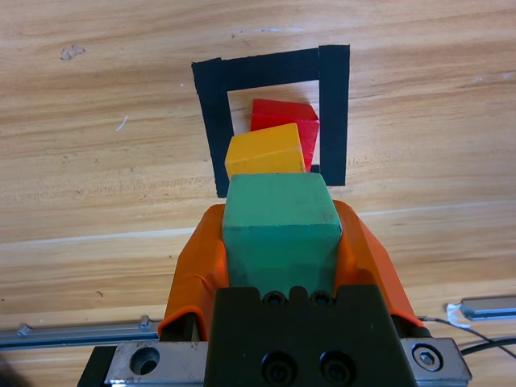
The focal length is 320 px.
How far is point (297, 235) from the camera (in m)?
0.108
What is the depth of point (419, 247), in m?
0.282
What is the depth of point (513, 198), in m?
0.256
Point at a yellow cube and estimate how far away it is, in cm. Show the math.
Location: (266, 151)
Endpoints: (225, 160), (301, 146)
Size in the image = √((301 - 225)² + (160 - 146)²) = 77 px
Physical size ≈ 3.8 cm
Depth = focal length · physical size / size in the image = 320 · 3.8 / 77 = 15.8 cm
